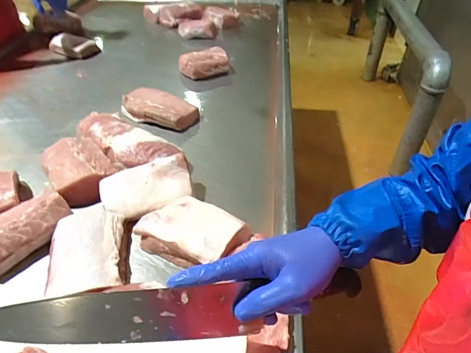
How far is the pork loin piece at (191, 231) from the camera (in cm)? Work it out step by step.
Endpoints: (132, 231), (250, 231)
Physical size ≈ 22.6 cm
Apparent size = 250 - 132 = 118 px
Focal length ≈ 350 px
Depth = focal length × physical size / apparent size = 350 × 22.6 / 118 = 67.0 cm
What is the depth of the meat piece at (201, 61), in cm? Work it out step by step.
Endpoints: (179, 69), (228, 58)
Physical size ≈ 17.8 cm
Apparent size = √((228 - 179)² + (69 - 58)²) = 50 px
Depth = focal length × physical size / apparent size = 350 × 17.8 / 50 = 124.6 cm
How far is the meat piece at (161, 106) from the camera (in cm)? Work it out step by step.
Endpoints: (122, 99), (199, 117)
Physical size ≈ 22.9 cm
Apparent size = √((199 - 122)² + (117 - 99)²) = 79 px
Depth = focal length × physical size / apparent size = 350 × 22.9 / 79 = 101.5 cm
